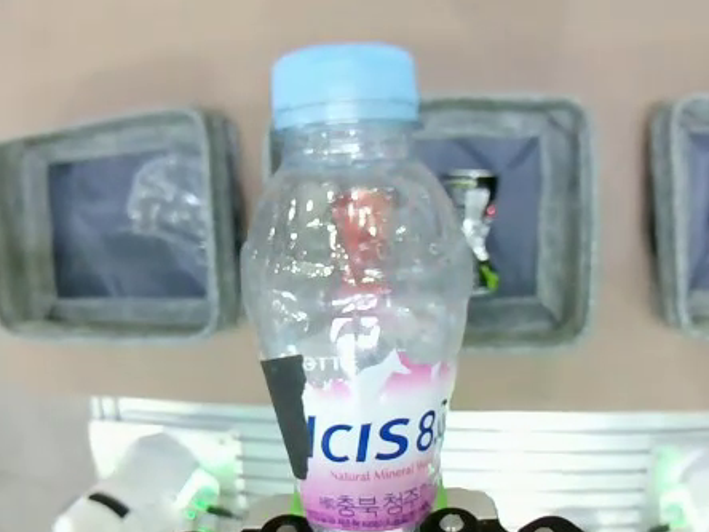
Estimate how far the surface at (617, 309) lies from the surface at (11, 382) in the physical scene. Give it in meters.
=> ~0.748 meters
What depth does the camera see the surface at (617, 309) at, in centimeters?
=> ~54.8 centimeters
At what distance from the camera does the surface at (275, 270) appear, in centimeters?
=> ~9.7 centimeters
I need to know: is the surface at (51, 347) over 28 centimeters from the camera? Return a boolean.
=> true
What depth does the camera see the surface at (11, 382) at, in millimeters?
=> ~679 millimeters
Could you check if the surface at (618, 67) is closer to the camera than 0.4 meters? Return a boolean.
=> false
